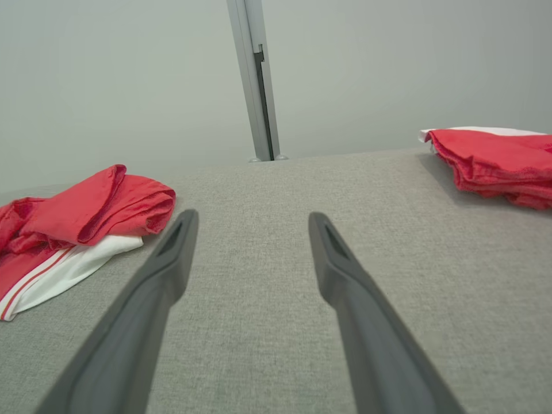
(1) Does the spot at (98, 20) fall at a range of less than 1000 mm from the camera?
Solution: yes
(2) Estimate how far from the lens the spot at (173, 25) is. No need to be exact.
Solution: 568 mm
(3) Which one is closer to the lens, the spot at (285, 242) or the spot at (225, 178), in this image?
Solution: the spot at (285, 242)
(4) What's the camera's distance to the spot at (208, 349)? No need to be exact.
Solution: 181 mm
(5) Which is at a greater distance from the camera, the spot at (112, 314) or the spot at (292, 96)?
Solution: the spot at (292, 96)
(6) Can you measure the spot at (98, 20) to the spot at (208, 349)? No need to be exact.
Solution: 721 mm
